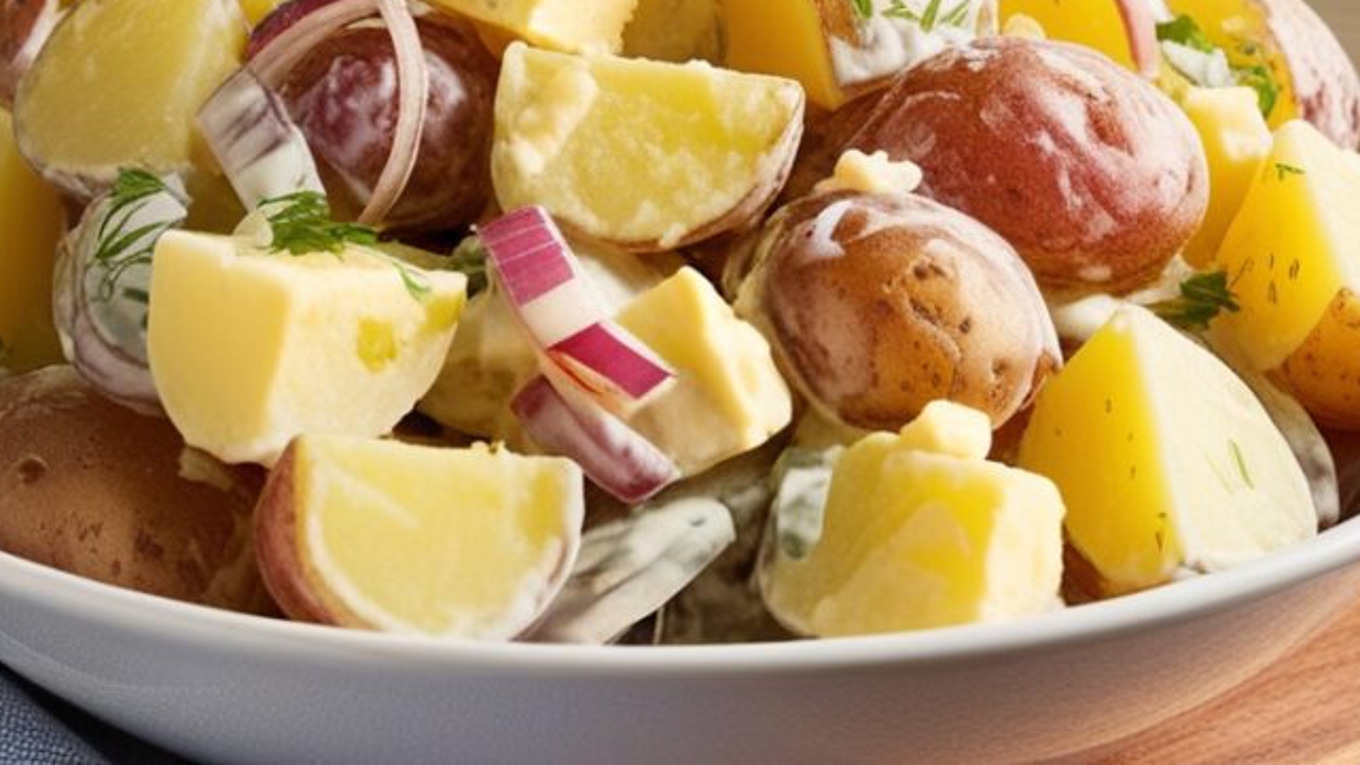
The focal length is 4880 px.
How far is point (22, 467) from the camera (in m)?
0.634
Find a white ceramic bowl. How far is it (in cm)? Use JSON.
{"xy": [664, 710], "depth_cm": 59.7}
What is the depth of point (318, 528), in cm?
60.5
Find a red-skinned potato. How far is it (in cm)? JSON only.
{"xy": [1047, 155], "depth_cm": 65.1}
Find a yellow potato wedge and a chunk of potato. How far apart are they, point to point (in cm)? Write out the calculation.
Yellow potato wedge: pixel (642, 145), depth ≈ 64.7 cm
Chunk of potato: pixel (96, 490), depth ≈ 63.0 cm
Difference in the image plane ≈ 8.3 cm
Depth difference = 64.7 - 63.0 = 1.7 cm
Straight-line distance = √(difference in the image plane² + depth difference²) = √(8.3² + 1.7²) = 8.5 cm
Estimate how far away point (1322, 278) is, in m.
0.664
